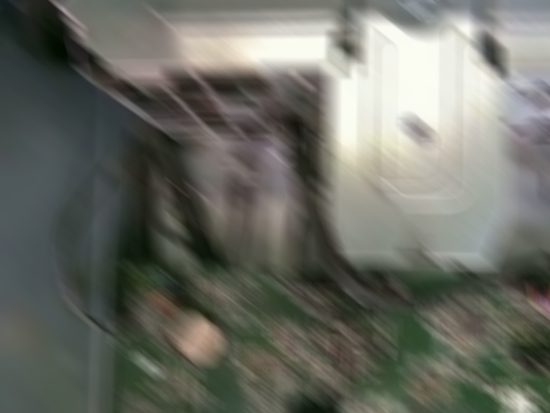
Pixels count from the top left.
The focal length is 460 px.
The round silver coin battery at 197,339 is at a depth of 201 mm.
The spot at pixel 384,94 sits 126 mm from the camera.
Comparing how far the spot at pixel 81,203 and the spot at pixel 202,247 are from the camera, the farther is the spot at pixel 202,247.
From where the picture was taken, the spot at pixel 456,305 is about 200 mm away.
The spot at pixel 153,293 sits 211 mm from the camera.
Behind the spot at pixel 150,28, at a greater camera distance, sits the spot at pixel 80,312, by 40 mm.
